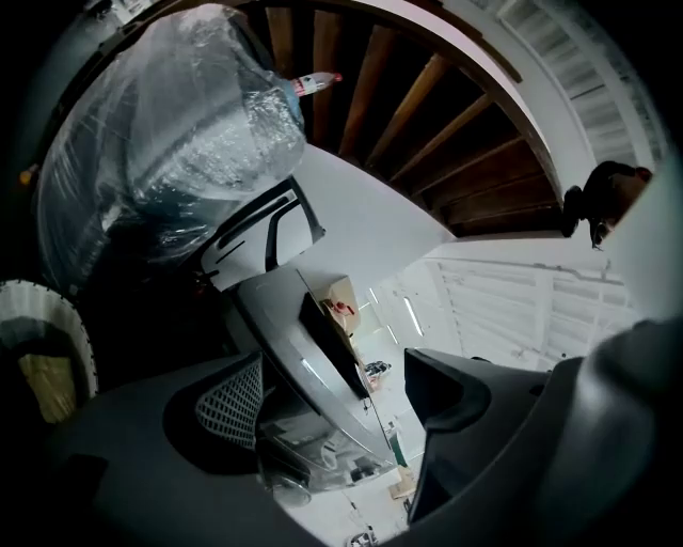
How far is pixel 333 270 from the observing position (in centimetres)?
156.8

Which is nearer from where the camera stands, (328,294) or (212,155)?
(212,155)

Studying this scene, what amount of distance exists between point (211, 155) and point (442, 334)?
13.124 ft

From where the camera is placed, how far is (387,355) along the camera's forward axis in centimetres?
593.1

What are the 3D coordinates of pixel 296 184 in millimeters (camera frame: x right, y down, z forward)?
(-279, -566, 955)

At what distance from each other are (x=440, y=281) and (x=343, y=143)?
239.1cm

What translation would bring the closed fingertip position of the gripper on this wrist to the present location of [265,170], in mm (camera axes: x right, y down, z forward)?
(-213, -334, 272)

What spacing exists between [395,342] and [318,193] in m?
6.437

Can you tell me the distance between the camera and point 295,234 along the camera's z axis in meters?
0.980

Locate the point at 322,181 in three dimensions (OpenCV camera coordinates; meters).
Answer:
(-0.155, -0.861, 1.415)

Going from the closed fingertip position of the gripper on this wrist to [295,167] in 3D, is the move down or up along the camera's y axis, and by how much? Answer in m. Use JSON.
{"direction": "up", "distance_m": 0.432}

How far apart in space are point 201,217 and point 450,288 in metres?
2.991

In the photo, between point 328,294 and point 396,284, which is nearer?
point 328,294

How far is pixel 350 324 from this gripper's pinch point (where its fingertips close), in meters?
1.567

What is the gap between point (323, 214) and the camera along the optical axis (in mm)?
1465

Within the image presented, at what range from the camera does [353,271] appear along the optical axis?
5.267ft

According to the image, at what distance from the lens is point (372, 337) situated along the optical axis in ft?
21.796

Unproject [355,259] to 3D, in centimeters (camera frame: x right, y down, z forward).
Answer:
(16.6, -12.2, 158.3)

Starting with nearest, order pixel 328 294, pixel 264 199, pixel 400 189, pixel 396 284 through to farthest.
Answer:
pixel 264 199
pixel 328 294
pixel 400 189
pixel 396 284

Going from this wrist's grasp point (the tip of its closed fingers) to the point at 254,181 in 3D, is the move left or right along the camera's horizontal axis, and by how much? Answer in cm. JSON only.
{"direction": "left", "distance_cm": 24.8}

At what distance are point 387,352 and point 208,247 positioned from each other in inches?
268.15

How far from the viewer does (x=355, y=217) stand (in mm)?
1505

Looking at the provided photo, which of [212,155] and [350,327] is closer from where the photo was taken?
[212,155]

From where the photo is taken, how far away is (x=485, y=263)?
49.93 inches

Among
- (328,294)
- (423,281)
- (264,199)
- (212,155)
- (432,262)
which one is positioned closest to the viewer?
(212,155)

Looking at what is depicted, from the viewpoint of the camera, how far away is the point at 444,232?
5.364 feet

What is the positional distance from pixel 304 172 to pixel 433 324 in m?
3.629
